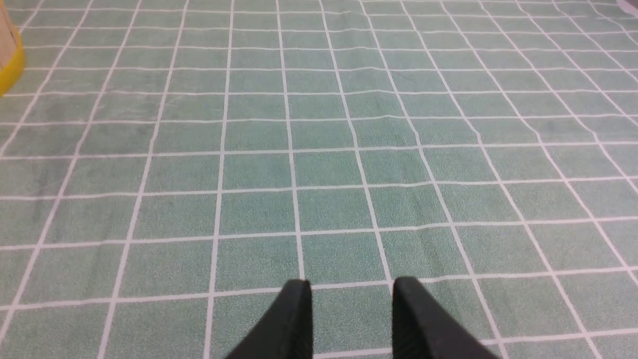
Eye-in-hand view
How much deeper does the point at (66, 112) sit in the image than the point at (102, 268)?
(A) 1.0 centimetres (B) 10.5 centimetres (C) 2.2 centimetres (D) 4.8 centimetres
(B)
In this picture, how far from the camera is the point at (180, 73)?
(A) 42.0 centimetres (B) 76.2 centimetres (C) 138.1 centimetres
(A)
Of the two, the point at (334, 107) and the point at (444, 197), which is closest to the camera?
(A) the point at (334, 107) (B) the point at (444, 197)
(B)
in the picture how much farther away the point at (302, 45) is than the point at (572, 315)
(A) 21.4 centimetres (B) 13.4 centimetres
(A)
